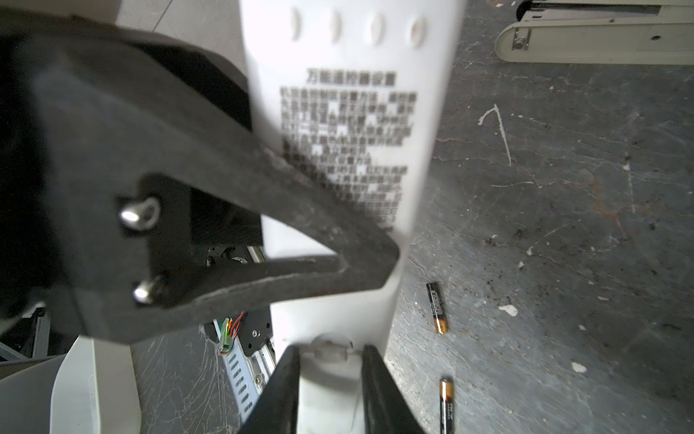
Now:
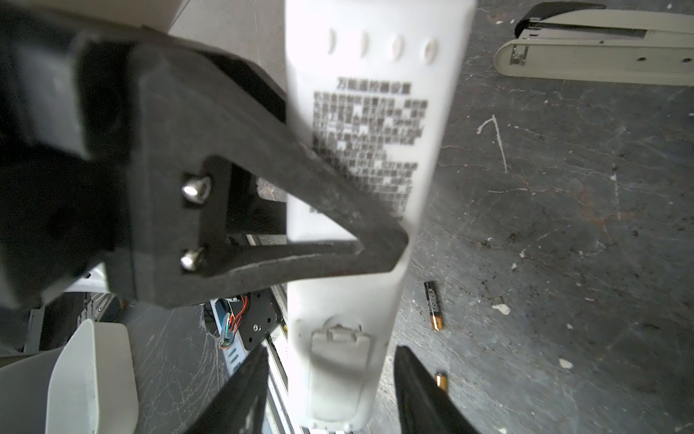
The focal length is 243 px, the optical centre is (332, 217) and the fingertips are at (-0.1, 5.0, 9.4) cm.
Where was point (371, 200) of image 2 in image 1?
[354, 210]
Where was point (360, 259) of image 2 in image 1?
[345, 277]
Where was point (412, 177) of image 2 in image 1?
[401, 182]
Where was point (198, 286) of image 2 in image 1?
[160, 319]
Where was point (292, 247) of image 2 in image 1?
[269, 266]
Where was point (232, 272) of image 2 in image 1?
[199, 300]
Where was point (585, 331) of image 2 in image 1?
[599, 332]
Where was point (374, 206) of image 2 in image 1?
[358, 218]
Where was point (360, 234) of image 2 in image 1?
[343, 251]
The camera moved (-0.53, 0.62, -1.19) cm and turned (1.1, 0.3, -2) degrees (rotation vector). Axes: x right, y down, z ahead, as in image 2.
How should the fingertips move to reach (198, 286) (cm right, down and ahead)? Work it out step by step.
Same point in image 1: (160, 319)
Lens distortion: small
Corrected for the turn = (160, 319) rotated by (-1.1, -0.3, 2) degrees = (153, 319)
Shift in x = 153 - 198 = -45 px
Pixels from centre = 153 - 332 = -179 px
Depth = (focal length * move right - pixels from centre * move ahead) / shift = (243 * (-0.53) - (-179) * (-1.19)) / (-45) = (-128.79 - 213.01) / (-45) = -341.8 / (-45) = 7.6 cm
Right of the camera ~ -4.2 cm
Down from the camera ~ 2.0 cm
Offset = (right, down, depth) - fingertips = (-4.2, 2.0, 7.6) - (-0.1, 5.0, 9.4) = (-4.1, -3.0, -1.8) cm
Would the fingertips close on that exact spot? no
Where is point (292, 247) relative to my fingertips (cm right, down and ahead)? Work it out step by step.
Same point in image 1: (269, 266)
Lens distortion: small
Corrected for the turn = (269, 266) rotated by (-1.1, -0.3, 2) degrees = (266, 269)
Shift in x = 266 - 292 = -26 px
Pixels from centre = 266 - 332 = -66 px
Depth = (focal length * move right - pixels from centre * move ahead) / shift = (243 * (-0.53) - (-66) * (-1.19)) / (-26) = (-128.79 - 78.54) / (-26) = -207.33 / (-26) = 8.0 cm
Right of the camera = (x - centre x) * depth / focal length = (292 - 332) * 8.0 / 243 = -1.3 cm
Down from the camera = (y - centre y) * depth / focal length = (247 - 217) * 8.0 / 243 = 1.0 cm
Offset = (right, down, depth) - fingertips = (-1.3, 1.0, 8.0) - (-0.1, 5.0, 9.4) = (-1.2, -4.0, -1.4) cm
Would the fingertips close on that exact spot? no
